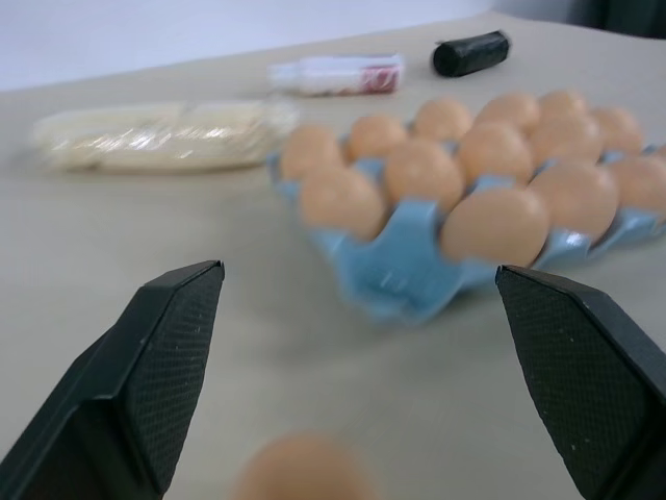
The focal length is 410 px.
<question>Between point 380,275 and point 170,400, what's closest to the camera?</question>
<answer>point 170,400</answer>
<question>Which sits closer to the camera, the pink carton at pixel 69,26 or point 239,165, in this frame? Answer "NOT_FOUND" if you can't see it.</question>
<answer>NOT_FOUND</answer>
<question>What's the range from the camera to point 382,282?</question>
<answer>approx. 177 mm</answer>
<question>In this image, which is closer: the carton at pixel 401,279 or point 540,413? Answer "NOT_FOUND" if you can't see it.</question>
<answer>point 540,413</answer>
